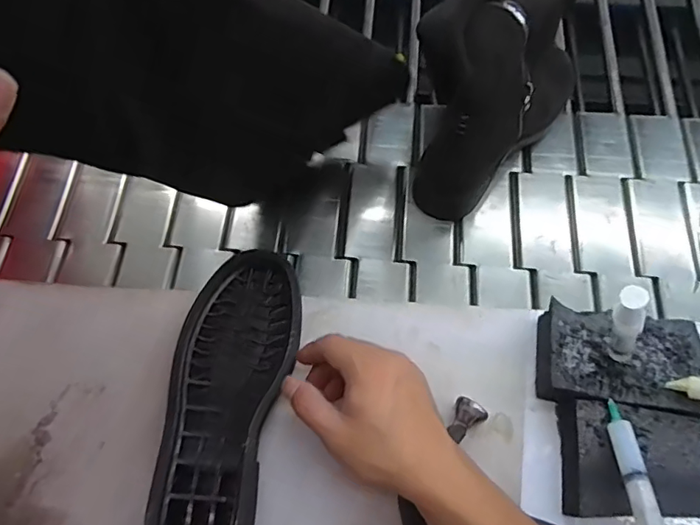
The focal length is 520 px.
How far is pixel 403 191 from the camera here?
0.612 m

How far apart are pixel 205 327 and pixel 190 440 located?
10.1 centimetres

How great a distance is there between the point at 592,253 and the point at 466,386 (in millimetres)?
233

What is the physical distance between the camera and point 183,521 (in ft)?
1.232

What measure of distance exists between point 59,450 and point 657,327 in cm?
51.6

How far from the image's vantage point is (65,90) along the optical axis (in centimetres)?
28.8

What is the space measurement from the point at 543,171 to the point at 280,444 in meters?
0.433

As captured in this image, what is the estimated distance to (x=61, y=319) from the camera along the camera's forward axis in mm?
466

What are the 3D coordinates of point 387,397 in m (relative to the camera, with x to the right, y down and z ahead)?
(0.026, 0.094, 0.353)

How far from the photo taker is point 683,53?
988 mm

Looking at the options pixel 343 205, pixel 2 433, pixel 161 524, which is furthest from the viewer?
pixel 343 205

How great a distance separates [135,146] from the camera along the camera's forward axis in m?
0.357

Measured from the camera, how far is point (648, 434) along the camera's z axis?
402mm

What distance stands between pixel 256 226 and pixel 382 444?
1.078 feet

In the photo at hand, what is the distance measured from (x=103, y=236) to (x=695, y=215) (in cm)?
66.4

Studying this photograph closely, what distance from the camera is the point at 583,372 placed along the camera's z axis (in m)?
0.426

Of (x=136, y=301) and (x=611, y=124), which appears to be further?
(x=611, y=124)

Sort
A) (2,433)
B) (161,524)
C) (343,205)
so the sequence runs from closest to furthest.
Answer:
(161,524)
(2,433)
(343,205)

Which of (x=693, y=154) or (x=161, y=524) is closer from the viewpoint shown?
(x=161, y=524)

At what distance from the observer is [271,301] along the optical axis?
477 mm

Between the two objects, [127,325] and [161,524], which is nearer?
[161,524]

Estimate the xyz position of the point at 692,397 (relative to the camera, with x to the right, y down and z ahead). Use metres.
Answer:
(0.268, 0.108, 0.409)

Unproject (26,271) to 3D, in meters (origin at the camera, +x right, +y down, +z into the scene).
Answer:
(-0.358, 0.011, 0.560)
